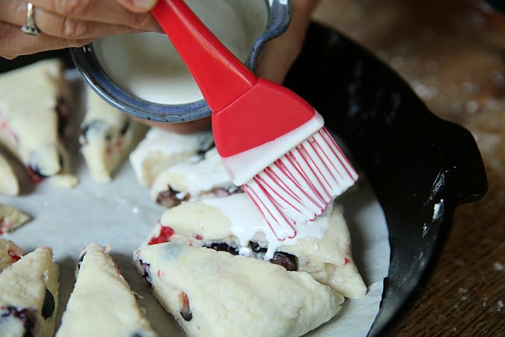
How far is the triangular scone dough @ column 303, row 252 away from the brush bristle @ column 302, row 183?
Around 0.03 metres
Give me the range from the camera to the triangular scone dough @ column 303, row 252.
Around 0.36 metres
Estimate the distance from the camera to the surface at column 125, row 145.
Around 0.44 metres
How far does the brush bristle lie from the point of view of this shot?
Around 0.35 metres
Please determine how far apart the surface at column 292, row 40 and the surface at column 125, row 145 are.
Around 0.11 metres
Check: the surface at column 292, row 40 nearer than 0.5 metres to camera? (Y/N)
Y
